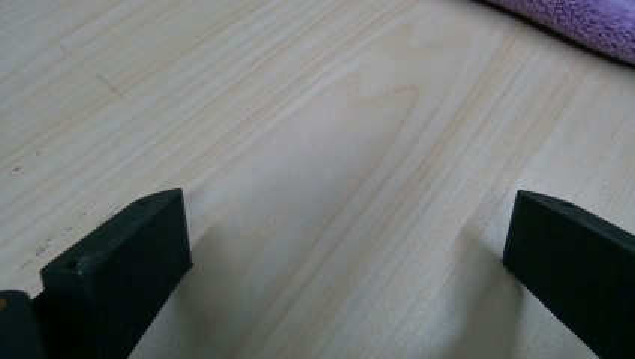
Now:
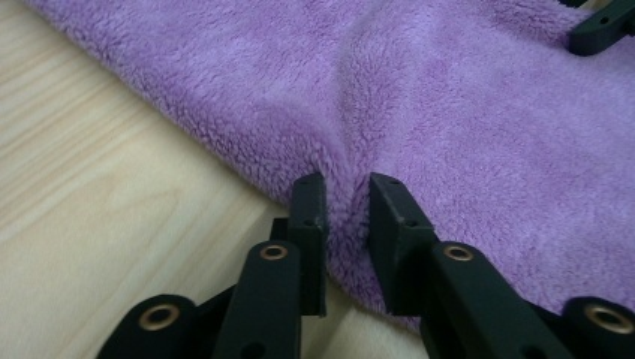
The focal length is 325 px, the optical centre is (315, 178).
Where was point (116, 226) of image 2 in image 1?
[370, 111]
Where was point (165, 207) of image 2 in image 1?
[408, 99]
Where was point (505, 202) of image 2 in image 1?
out of view
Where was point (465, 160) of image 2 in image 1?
out of view
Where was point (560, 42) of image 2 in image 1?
out of view
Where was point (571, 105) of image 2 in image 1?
out of view
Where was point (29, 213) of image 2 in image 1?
[298, 98]
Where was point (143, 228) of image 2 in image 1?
[393, 113]
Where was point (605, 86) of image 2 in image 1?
out of view
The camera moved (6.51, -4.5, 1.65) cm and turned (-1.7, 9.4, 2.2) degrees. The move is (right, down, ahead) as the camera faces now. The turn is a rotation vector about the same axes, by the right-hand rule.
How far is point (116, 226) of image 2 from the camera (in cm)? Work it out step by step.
In image 1: (370, 111)
Lens distortion: small
With the camera's turn undone = (370, 111) rotated by (1.7, -9.4, -2.2) degrees = (314, 101)
Parallax in x = 314 - 116 = 198 px
Pixels from centre = 314 - 315 = -1 px
Depth = (focal length · move right - pixels from centre · move ahead) / parallax = (325 · 6.51 - (-1) · 1.65) / 198 = (2115.75 - (-1.65)) / 198 = 2117.4 / 198 = 10.7 cm
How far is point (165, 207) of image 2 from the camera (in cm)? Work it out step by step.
In image 1: (408, 99)
Lens distortion: small
With the camera's turn undone = (408, 99) rotated by (1.7, -9.4, -2.2) degrees = (350, 89)
Parallax in x = 350 - 165 = 185 px
Pixels from centre = 350 - 315 = 35 px
Depth = (focal length · move right - pixels from centre · move ahead) / parallax = (325 · 6.51 - 35 · 1.65) / 185 = (2115.75 - 57.75) / 185 = 2058 / 185 = 11.1 cm
